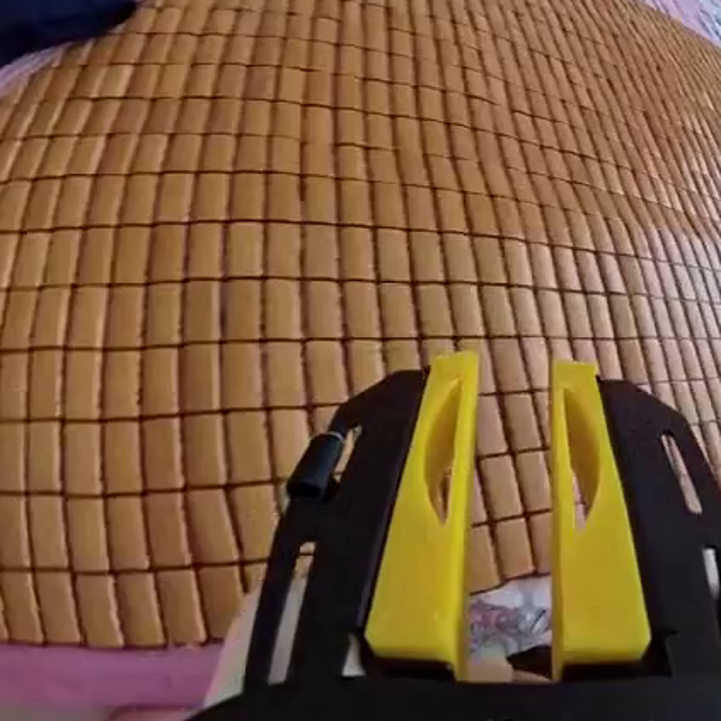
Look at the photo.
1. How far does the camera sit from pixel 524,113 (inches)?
About 16.2 in.
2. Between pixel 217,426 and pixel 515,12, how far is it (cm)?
About 56.6 cm.
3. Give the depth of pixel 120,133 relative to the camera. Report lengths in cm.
About 31.7 cm.
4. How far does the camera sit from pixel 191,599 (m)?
About 0.237 m.
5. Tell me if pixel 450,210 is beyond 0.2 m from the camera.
Yes.
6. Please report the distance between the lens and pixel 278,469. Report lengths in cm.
About 26.4 cm.
